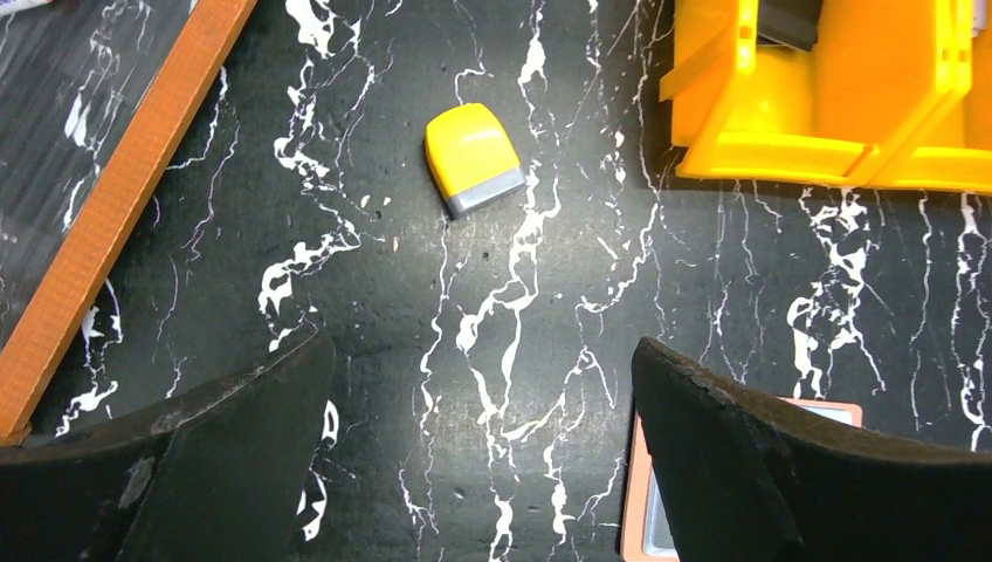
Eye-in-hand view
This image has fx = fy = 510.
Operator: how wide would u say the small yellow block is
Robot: 4.5cm
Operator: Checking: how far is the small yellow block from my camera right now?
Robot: 26.7cm
